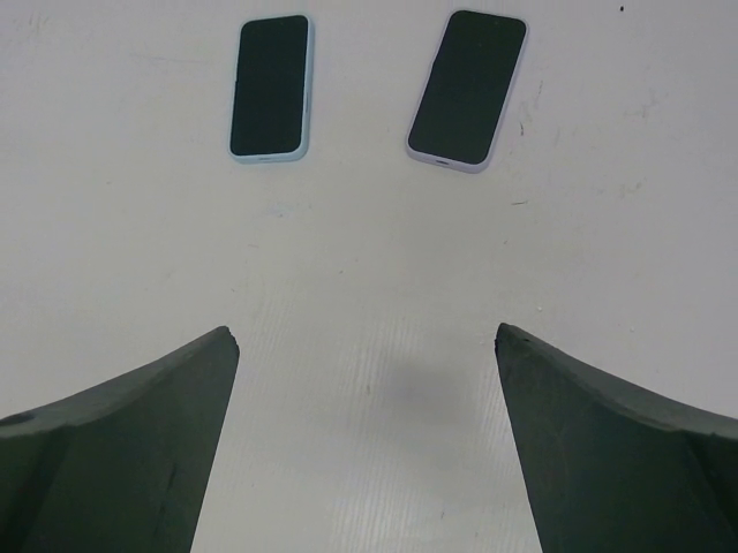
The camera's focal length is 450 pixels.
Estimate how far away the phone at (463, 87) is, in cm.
39.5
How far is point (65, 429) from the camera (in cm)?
6.8
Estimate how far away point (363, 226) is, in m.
0.392
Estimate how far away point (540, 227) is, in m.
0.369
